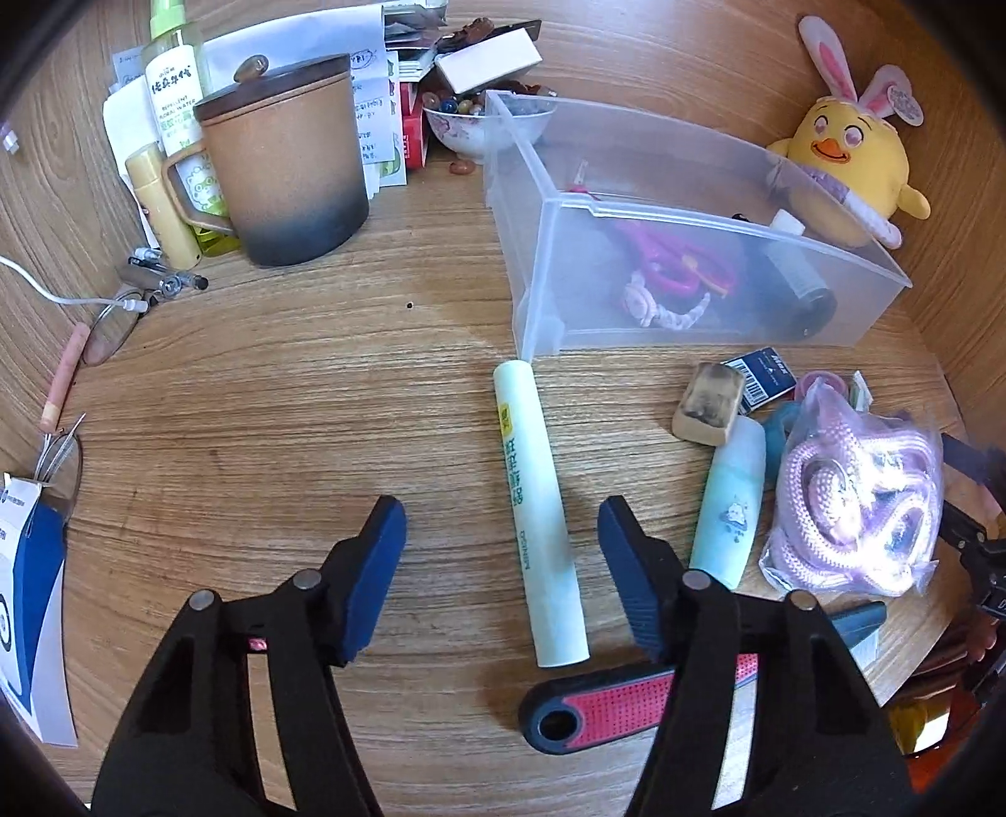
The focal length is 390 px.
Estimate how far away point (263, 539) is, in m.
0.114
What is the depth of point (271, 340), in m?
0.163
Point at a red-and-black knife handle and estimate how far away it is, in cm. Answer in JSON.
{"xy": [603, 703], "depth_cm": 8.1}
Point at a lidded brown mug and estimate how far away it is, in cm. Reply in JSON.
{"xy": [283, 164], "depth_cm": 13.9}
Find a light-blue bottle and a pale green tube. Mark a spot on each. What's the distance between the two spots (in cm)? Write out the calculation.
Light-blue bottle: pixel (729, 503), depth ≈ 11.7 cm
Pale green tube: pixel (540, 515), depth ≈ 11.3 cm
Offset across the image ≈ 6.9 cm
Depth offset = 11.7 - 11.3 = 0.4 cm
Straight-line distance = √(offset across the image² + depth offset²) = √(6.9² + 0.4²) = 6.9 cm
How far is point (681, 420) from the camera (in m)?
0.141
